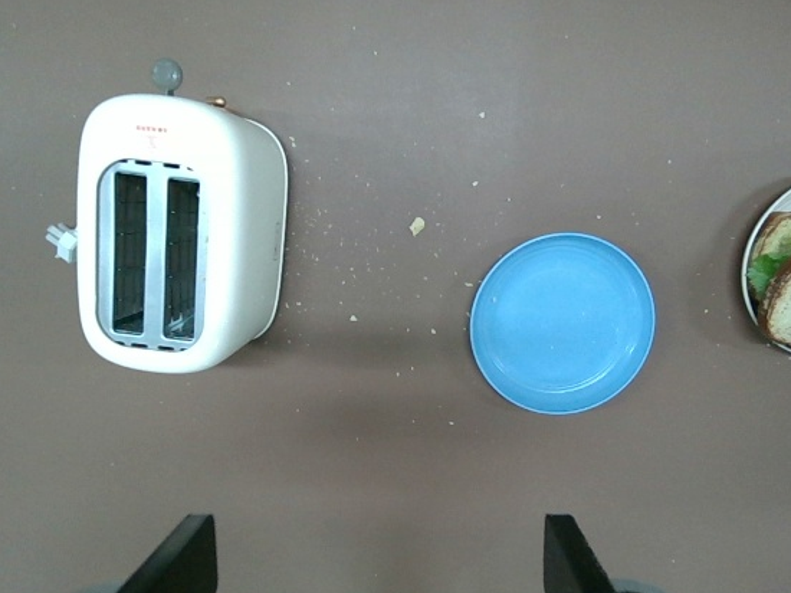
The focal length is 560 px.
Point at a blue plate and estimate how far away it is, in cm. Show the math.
Location: (564, 308)
Endpoints: (471, 323), (653, 323)
Apparent size = 653 − 471 = 182 px
Real size ≈ 19.7 cm
Distance from the camera = focal length × real size / apparent size = 560 × 19.7 / 182 = 60.6 cm
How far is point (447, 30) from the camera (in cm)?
56.0
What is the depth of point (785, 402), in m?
0.640
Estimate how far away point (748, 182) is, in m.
0.591
